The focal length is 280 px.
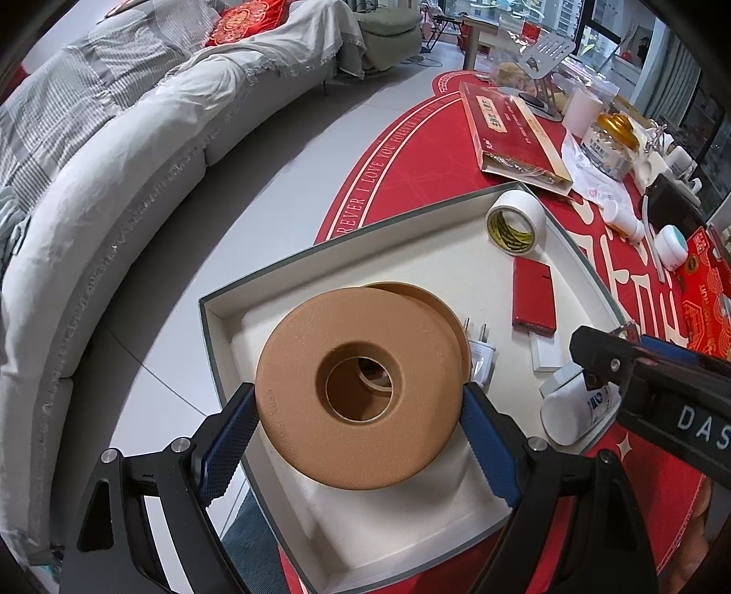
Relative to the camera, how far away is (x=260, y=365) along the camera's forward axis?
106 millimetres

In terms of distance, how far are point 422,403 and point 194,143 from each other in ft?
2.766

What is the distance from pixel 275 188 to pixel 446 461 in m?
0.929

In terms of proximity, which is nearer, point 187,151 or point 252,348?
point 252,348

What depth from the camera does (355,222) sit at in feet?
0.763

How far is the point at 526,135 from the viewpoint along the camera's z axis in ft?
0.893

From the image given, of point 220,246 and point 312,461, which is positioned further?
point 220,246

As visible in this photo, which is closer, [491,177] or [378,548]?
[378,548]

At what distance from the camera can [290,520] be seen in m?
0.130

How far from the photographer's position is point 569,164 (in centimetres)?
27.6

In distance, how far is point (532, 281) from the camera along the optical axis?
0.184 meters

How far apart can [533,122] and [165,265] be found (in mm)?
1004

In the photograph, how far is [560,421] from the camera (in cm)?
13.6

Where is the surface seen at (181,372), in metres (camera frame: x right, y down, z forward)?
(-0.459, 0.155, 0.614)

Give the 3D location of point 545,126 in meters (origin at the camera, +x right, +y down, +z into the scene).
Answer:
(0.334, -0.330, 0.335)

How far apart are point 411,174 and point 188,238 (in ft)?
2.659

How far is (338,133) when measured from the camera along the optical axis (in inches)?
39.35
